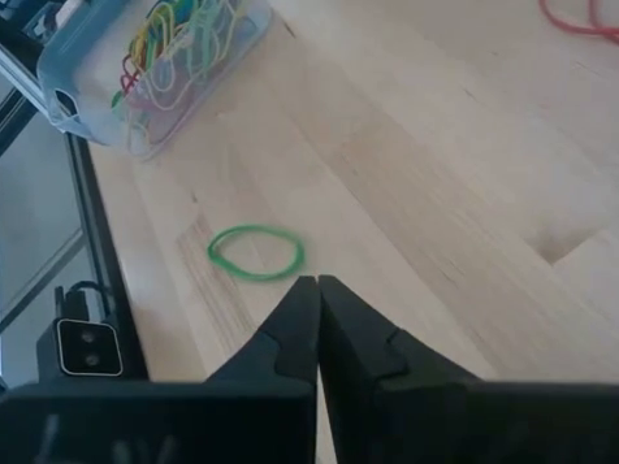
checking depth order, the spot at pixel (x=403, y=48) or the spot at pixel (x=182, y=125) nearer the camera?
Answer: The spot at pixel (x=403, y=48).
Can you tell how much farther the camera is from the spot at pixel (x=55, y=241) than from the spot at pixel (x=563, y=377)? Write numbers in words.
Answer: Seventy inches.
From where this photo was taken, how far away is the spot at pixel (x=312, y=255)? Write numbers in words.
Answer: Ten inches.
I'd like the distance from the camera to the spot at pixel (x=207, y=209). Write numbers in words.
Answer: Twelve inches.
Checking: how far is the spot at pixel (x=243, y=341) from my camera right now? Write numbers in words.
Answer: Ten inches.
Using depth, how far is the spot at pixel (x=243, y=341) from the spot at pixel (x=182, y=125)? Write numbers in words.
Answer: Eight inches.
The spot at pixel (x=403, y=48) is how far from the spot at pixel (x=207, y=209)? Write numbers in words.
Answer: Seven inches.
